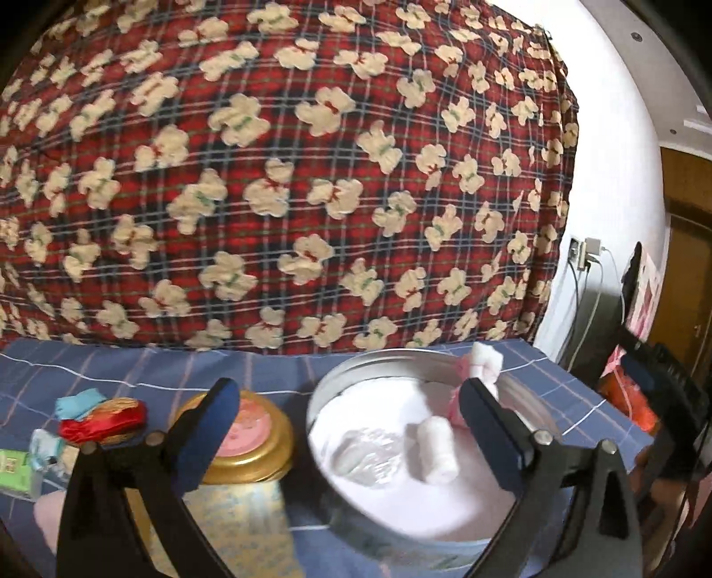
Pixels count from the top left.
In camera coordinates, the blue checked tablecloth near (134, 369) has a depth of 29.1 cm.
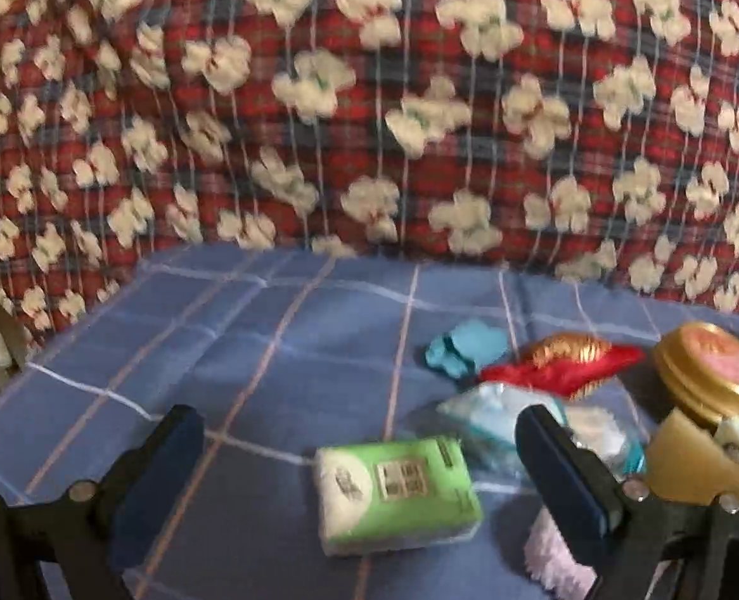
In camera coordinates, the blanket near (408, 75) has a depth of 30.6 cm.
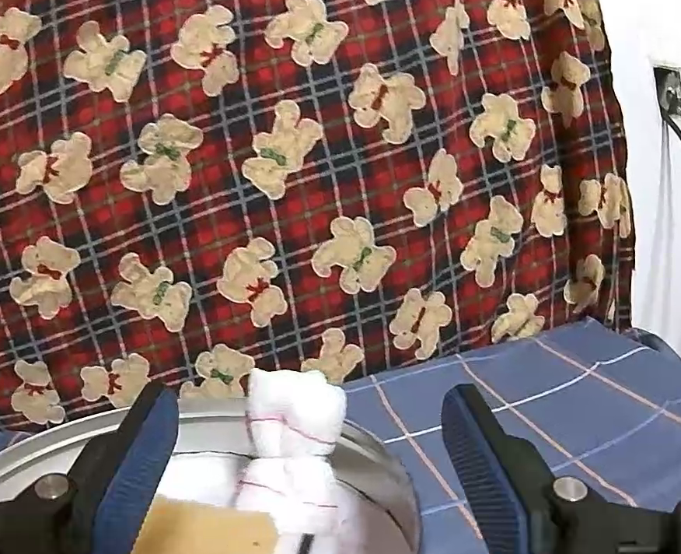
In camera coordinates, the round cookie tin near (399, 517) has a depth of 18.4 cm.
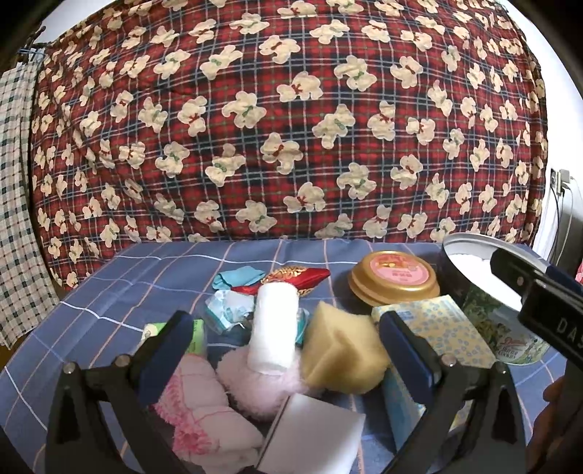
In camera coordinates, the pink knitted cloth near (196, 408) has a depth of 10.9 cm.
